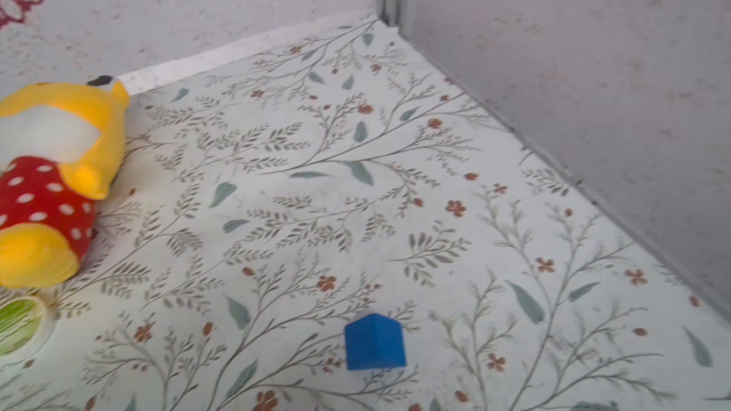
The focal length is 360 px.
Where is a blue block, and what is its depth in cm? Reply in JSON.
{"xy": [373, 337], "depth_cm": 23.3}
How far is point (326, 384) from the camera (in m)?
0.239
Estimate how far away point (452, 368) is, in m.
0.239
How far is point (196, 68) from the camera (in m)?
0.475
